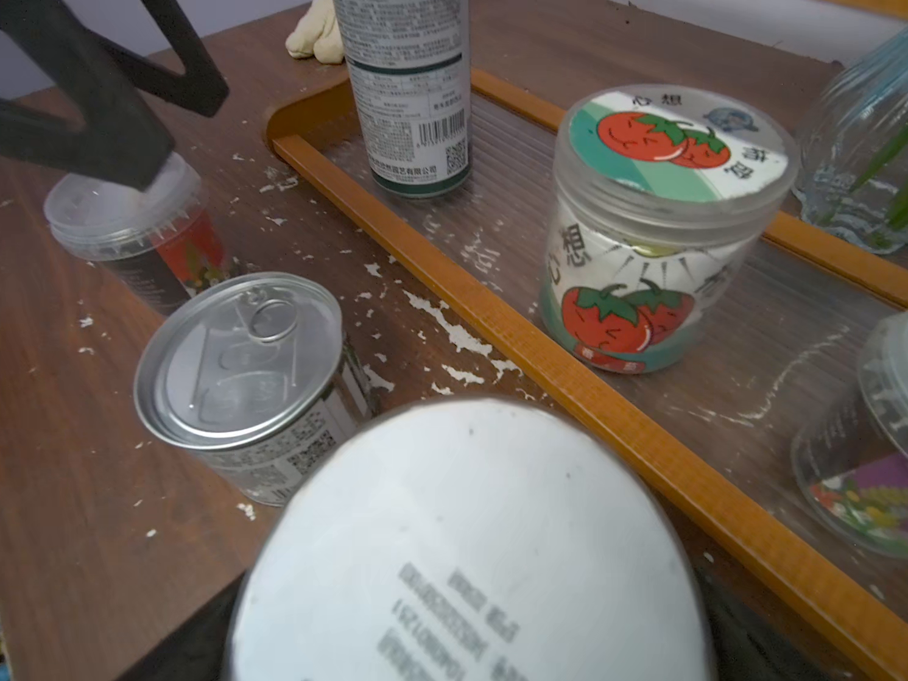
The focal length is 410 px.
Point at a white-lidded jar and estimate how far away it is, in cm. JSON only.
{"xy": [473, 571], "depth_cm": 7.0}
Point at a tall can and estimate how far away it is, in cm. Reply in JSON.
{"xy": [409, 95], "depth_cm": 22.4}
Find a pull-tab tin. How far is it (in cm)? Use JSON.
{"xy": [239, 373], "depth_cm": 14.9}
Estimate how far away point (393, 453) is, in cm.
8.0
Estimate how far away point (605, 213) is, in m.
0.140
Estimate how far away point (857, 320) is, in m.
0.223
